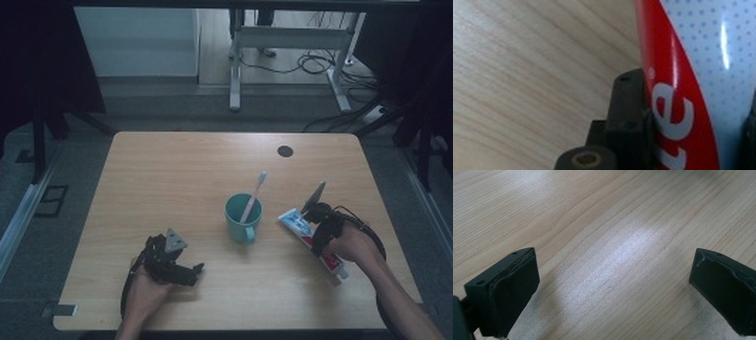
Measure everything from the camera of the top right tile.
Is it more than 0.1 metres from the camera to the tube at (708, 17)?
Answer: No
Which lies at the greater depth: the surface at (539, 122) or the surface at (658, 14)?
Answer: That would be the surface at (539, 122).
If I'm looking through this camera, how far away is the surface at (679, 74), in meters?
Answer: 0.072 metres from the camera.
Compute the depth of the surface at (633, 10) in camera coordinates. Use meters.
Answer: Its depth is about 0.111 metres.
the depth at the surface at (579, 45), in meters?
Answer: 0.118 metres from the camera.
